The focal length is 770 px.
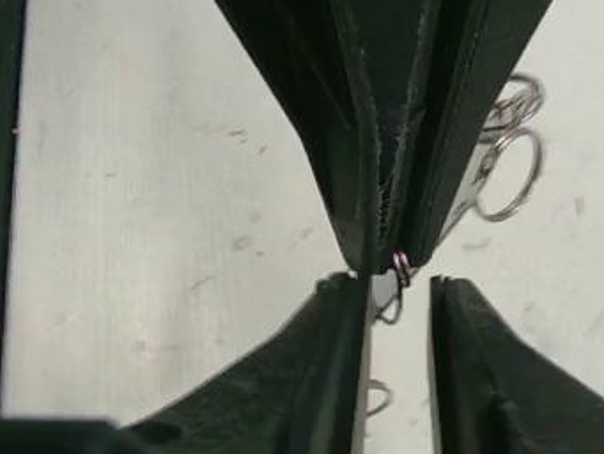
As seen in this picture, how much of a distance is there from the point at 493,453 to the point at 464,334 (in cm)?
3.1

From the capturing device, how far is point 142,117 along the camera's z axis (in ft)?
1.358

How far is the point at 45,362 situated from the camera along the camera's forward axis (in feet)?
1.197

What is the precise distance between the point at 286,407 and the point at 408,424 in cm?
34.7

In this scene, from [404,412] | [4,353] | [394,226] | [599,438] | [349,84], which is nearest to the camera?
[599,438]

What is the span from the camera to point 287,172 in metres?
0.434

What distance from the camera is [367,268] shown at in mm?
143

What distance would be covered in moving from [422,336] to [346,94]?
0.326m

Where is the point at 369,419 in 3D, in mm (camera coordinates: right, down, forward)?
(37, 101, 409)

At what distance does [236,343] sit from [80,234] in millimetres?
91

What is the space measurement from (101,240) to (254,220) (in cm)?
7.8

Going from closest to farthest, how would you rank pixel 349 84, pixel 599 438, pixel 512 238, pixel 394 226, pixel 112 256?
pixel 599 438
pixel 349 84
pixel 394 226
pixel 112 256
pixel 512 238

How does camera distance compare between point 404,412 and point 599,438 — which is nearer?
point 599,438

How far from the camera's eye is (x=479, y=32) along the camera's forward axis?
111 mm

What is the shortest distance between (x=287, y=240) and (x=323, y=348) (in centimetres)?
31.4

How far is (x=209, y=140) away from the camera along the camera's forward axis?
1.388 feet

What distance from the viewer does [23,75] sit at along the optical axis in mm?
399

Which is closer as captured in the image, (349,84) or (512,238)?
(349,84)

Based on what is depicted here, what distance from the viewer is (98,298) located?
1.248 ft

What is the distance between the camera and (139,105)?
0.415 meters

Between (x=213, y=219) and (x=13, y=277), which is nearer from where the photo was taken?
(x=13, y=277)

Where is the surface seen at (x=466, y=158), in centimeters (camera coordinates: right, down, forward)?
(2.9, -1.2, 13.3)

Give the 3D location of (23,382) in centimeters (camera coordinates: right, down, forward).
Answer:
(-12.0, 6.7, 35.9)
